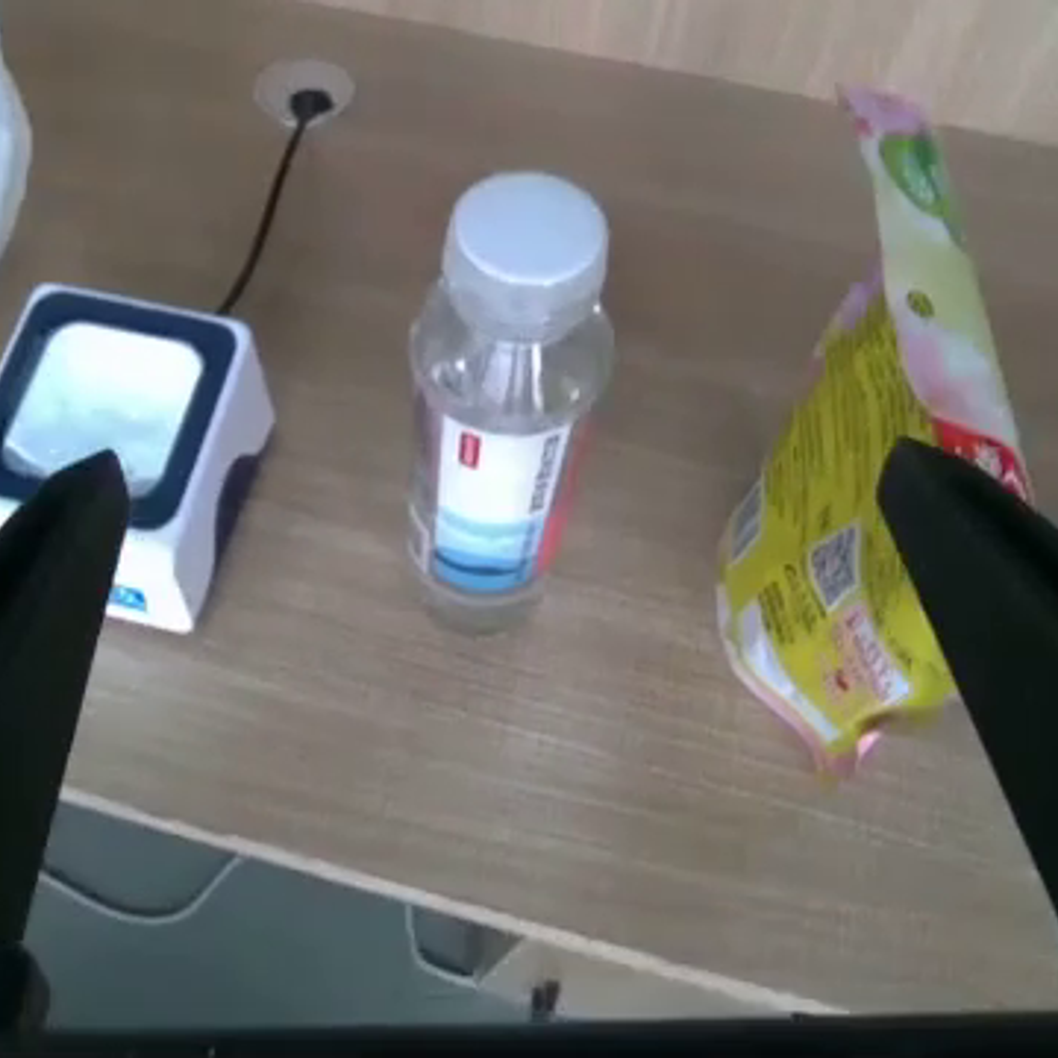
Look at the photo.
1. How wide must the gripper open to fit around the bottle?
Maybe 5 cm.
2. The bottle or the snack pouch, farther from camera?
Looks like the snack pouch.
